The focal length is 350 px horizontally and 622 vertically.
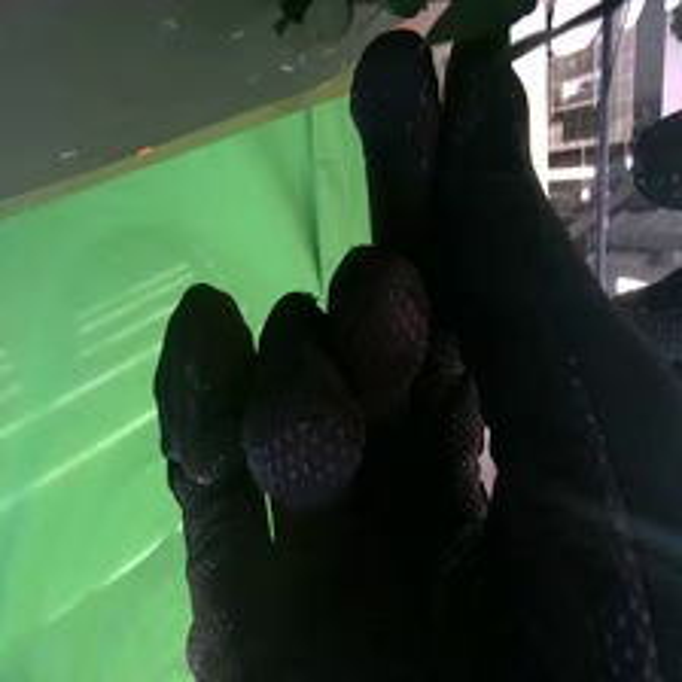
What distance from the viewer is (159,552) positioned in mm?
1207

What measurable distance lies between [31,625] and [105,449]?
356 millimetres

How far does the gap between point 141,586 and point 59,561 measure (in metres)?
0.240

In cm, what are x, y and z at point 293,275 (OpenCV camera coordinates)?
(-18.6, -13.1, 127.3)

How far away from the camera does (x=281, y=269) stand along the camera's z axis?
124.7 centimetres

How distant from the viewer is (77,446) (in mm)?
1033

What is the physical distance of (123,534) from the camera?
3.711 ft

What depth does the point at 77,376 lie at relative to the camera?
100.5cm

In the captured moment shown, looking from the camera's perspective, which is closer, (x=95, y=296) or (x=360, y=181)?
(x=95, y=296)

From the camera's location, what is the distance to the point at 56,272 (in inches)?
37.02

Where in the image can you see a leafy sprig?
(476, 19)

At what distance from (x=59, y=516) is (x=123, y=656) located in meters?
0.351

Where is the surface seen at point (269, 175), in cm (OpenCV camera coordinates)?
(-26.0, -32.0, 119.4)

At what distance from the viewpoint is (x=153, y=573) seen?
1.202 metres

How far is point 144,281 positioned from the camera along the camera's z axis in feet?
3.418

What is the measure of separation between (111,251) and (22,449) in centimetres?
40.9
